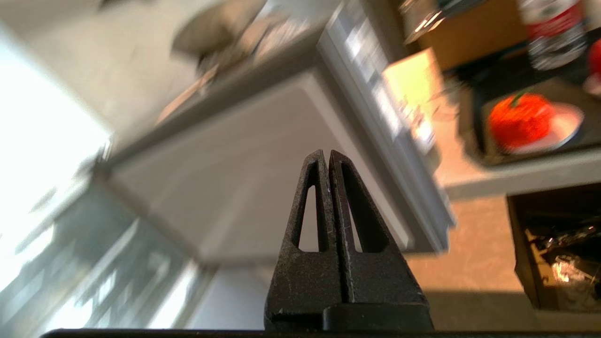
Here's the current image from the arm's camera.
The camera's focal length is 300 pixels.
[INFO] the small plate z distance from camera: 0.432 m
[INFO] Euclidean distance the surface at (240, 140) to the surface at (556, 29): 0.586 m
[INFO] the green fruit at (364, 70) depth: not found
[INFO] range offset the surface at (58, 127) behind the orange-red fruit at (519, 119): 0.147 m
